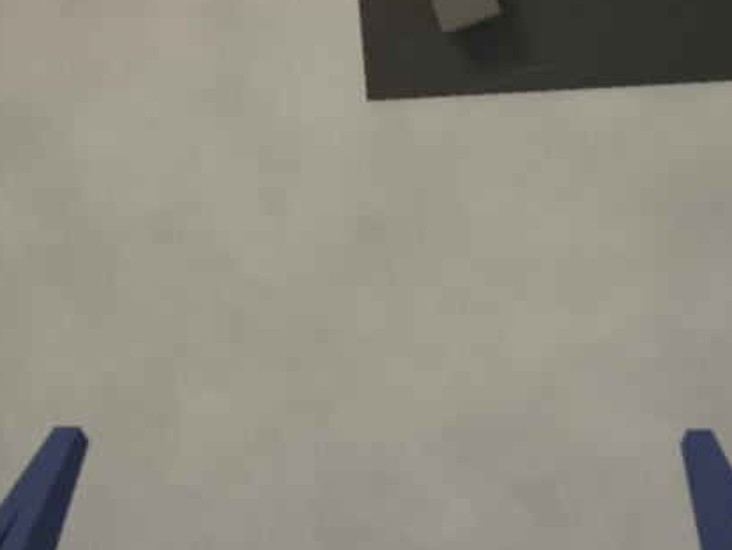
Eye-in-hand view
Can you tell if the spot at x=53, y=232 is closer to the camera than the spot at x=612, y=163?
Nope
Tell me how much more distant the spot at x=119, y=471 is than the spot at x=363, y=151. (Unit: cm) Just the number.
8.3
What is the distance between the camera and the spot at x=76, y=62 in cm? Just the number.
37.1
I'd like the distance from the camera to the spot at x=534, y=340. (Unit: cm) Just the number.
35.9
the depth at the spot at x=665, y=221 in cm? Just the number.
33.0
